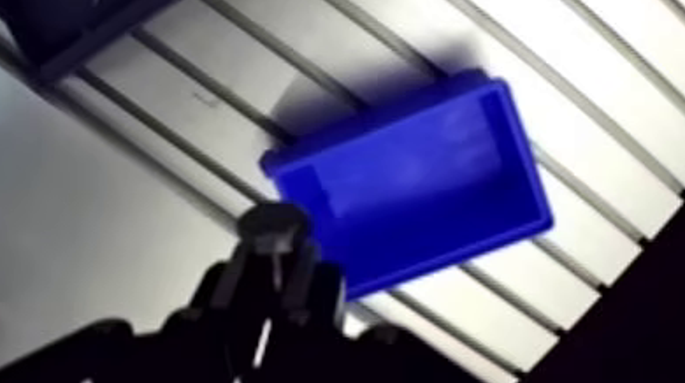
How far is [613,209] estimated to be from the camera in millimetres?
489

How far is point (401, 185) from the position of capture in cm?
48.6

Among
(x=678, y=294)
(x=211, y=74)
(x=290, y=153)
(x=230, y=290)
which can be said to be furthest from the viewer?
(x=678, y=294)

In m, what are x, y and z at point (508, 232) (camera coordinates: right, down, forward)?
(0.106, 0.026, 0.423)

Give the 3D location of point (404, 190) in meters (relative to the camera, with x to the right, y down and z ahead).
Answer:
(0.045, -0.001, 0.487)

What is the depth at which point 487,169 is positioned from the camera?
478 mm

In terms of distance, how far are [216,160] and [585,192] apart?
0.276 meters

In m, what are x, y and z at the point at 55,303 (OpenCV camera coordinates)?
(-0.244, 0.093, 0.527)

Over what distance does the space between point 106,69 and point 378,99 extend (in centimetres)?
20.2

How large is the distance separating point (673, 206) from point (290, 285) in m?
0.421

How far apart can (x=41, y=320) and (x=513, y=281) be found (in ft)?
1.302

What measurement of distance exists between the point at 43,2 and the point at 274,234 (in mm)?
384

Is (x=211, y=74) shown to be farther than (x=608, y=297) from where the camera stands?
No

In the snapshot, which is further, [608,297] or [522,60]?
[608,297]

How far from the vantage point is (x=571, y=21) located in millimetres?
440

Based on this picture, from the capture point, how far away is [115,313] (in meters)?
0.524

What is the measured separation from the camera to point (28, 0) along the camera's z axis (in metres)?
0.451

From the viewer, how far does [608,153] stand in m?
0.468

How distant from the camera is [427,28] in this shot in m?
0.450

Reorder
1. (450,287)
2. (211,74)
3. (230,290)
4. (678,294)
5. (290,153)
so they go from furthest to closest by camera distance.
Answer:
(678,294)
(450,287)
(211,74)
(290,153)
(230,290)

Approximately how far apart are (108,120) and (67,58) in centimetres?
6.2

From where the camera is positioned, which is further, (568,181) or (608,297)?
(608,297)

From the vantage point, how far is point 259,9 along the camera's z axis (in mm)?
451
